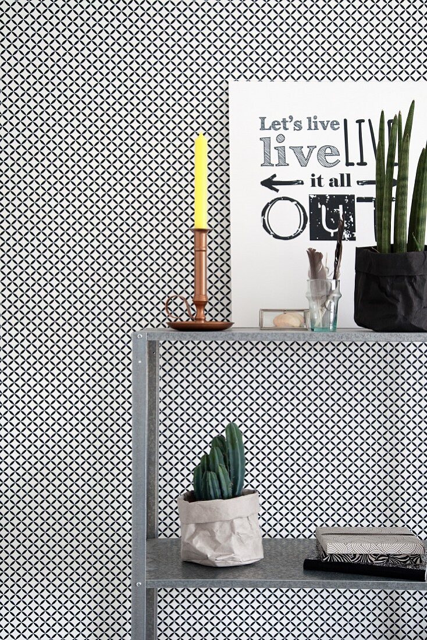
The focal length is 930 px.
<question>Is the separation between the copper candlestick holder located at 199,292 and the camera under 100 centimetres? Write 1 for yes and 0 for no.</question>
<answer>0</answer>
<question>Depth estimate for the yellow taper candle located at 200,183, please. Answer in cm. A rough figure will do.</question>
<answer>Estimated at 170 centimetres.</answer>
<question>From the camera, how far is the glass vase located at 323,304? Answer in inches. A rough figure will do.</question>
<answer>Roughly 68 inches.</answer>
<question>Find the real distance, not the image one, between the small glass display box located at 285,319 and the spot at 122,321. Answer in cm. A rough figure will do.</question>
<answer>I'd say 37 centimetres.</answer>
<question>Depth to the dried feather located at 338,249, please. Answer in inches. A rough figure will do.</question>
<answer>It's 70 inches away.</answer>
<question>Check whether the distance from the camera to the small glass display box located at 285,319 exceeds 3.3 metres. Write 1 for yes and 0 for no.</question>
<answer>0</answer>
